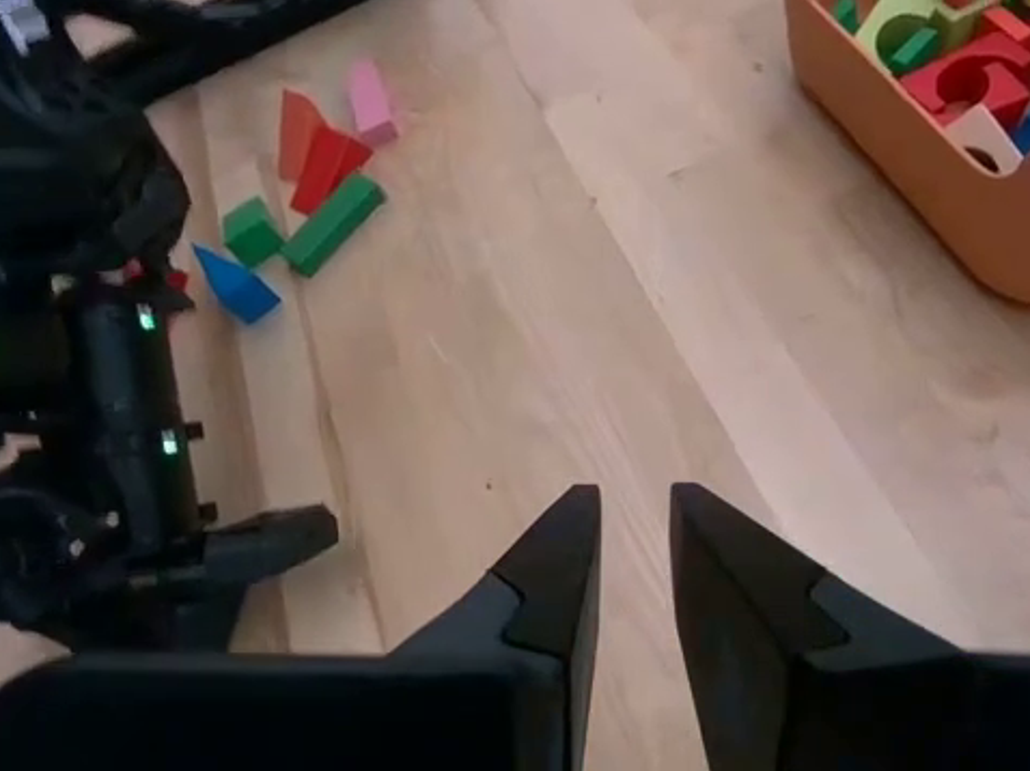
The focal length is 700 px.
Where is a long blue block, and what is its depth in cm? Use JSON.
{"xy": [240, 287], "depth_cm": 41.8}
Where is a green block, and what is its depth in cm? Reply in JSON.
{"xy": [358, 194], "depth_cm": 44.9}
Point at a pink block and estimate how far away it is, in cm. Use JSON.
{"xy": [369, 95], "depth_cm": 49.3}
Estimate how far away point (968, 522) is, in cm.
29.5
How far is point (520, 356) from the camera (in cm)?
38.4
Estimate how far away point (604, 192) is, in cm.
42.3
